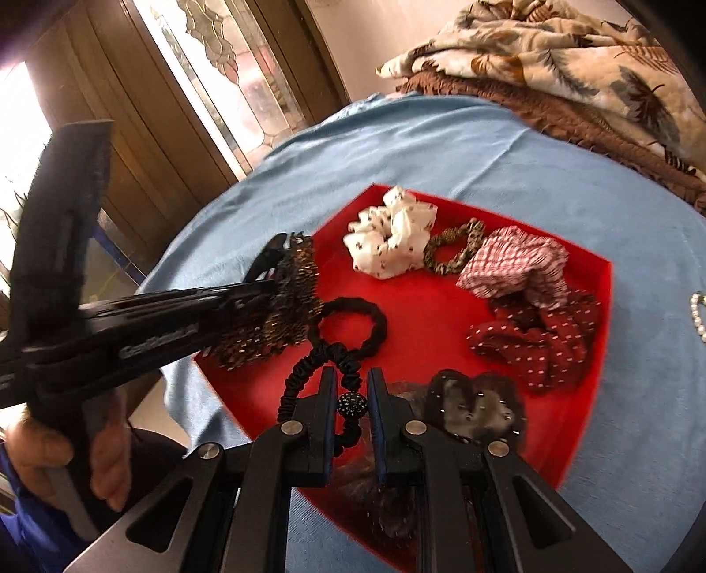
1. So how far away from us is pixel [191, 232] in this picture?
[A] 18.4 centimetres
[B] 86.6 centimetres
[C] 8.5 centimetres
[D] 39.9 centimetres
D
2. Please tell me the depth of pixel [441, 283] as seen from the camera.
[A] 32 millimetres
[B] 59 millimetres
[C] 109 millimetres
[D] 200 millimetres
D
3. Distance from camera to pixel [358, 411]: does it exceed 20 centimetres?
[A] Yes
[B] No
B
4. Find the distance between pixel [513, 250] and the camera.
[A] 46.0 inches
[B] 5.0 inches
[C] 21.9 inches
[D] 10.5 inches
B
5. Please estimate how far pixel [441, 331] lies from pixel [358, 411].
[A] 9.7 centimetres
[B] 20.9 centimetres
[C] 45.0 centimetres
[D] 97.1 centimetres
A
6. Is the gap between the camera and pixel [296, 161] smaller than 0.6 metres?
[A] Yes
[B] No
A
